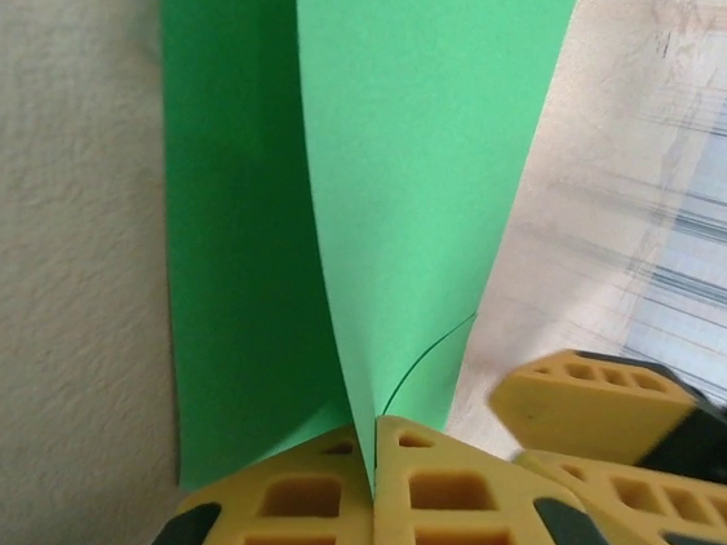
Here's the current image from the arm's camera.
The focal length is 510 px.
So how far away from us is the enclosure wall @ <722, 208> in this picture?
Approximately 0.560 m.
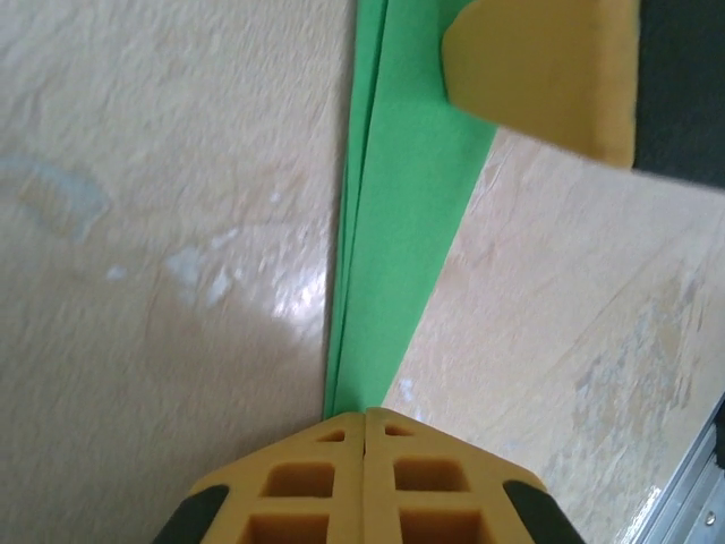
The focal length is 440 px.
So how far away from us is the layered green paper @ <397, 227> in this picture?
Approximately 0.089 m.
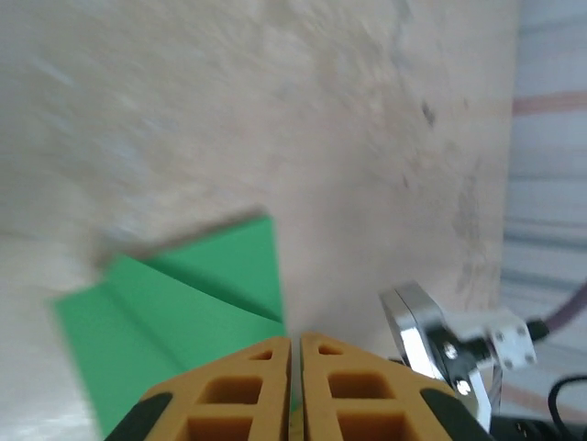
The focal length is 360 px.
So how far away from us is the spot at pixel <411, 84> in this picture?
Approximately 0.291 m.
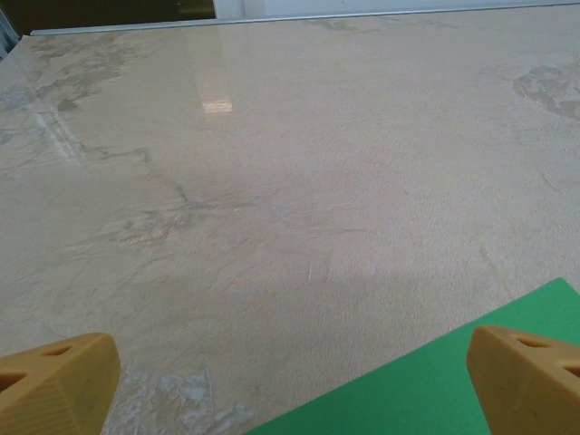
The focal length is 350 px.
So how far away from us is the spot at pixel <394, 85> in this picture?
Approximately 0.282 m.
